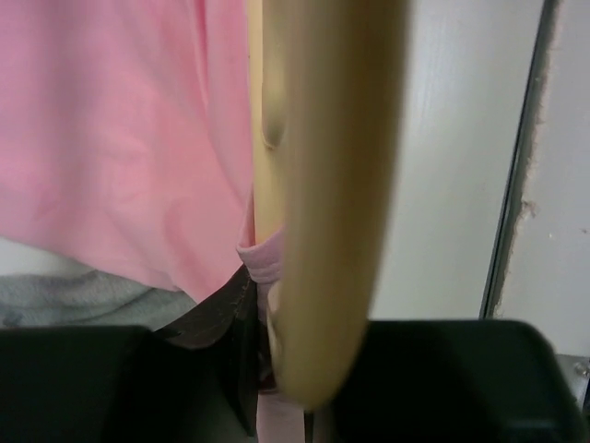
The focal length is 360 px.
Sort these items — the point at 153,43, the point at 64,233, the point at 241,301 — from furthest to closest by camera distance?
1. the point at 64,233
2. the point at 153,43
3. the point at 241,301

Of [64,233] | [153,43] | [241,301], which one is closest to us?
[241,301]

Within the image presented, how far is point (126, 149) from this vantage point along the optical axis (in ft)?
0.925

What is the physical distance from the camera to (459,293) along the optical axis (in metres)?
0.309

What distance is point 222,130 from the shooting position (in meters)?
0.278

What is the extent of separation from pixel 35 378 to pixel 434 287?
31.2cm

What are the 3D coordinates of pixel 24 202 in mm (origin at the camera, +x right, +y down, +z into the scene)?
(-219, -16, 286)

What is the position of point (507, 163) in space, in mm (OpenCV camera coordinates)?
(170, -47, 292)

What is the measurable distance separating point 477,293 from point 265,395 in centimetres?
25.9

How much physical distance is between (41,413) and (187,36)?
0.942ft

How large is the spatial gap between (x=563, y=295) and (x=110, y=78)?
411 mm

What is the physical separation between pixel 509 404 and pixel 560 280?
1.130 feet

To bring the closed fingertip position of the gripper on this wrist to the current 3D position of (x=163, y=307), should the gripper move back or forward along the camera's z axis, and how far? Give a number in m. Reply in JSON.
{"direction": "forward", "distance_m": 0.142}

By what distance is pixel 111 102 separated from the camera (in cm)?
27.6

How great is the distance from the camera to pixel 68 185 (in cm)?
28.5

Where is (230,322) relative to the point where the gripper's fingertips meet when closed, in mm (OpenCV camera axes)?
(-9, 4, -67)

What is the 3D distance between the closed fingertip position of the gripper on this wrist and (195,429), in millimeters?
94

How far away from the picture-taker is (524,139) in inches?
11.37

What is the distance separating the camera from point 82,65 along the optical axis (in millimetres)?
271

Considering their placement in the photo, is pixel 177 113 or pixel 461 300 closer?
pixel 177 113

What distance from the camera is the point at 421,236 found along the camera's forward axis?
0.300 metres

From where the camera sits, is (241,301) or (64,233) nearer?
(241,301)

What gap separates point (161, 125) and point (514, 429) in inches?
11.59

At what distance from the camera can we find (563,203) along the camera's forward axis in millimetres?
294

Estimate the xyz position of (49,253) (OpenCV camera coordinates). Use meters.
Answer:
(-0.205, 0.026, 0.294)

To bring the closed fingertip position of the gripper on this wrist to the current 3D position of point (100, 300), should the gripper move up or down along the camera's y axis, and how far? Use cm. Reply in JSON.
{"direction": "down", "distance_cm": 4.3}
